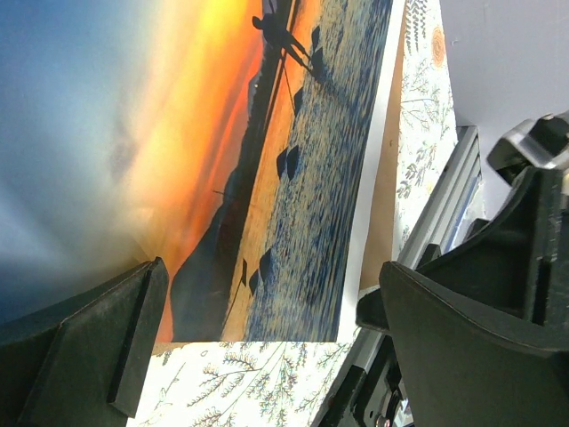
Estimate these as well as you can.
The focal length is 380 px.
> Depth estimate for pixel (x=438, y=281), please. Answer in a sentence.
The camera is 0.206 m from pixel (x=438, y=281).
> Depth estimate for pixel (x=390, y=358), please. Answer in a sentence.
The camera is 0.332 m from pixel (x=390, y=358).
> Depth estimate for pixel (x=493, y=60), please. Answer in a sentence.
The camera is 0.464 m from pixel (x=493, y=60).
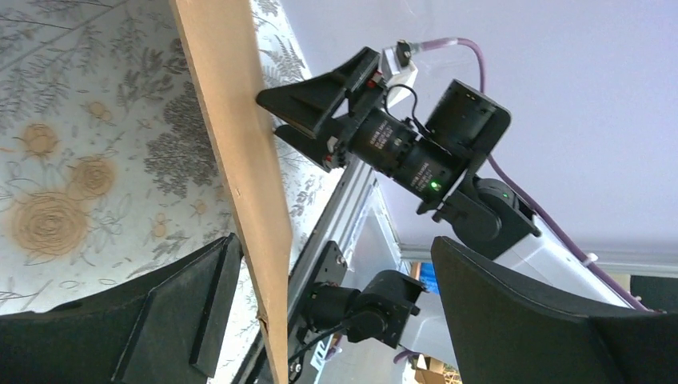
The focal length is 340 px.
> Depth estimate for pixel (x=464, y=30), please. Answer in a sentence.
The camera is 0.477 m from pixel (x=464, y=30).
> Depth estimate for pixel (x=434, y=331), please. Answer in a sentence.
The camera is 0.392 m from pixel (x=434, y=331).
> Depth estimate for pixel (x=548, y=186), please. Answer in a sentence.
The camera is 0.599 m from pixel (x=548, y=186).
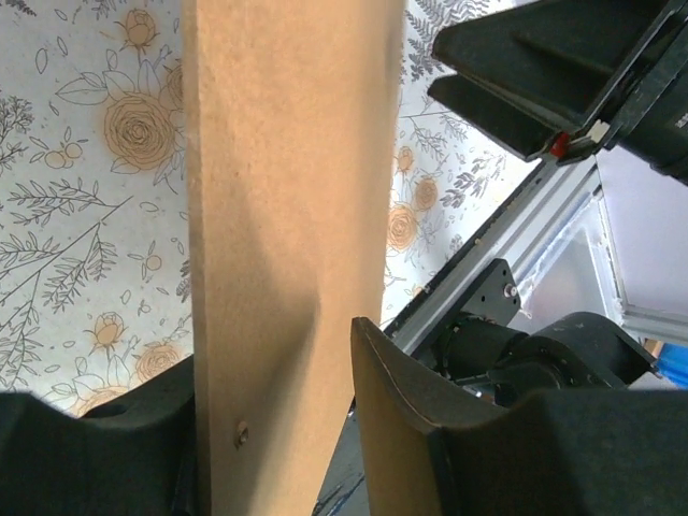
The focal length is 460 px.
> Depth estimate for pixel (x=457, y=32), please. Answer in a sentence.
The camera is 0.221 m from pixel (x=457, y=32).
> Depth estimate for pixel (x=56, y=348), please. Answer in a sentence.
The camera is 0.243 m from pixel (x=56, y=348).
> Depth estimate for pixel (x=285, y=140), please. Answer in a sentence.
The camera is 0.098 m from pixel (x=285, y=140).
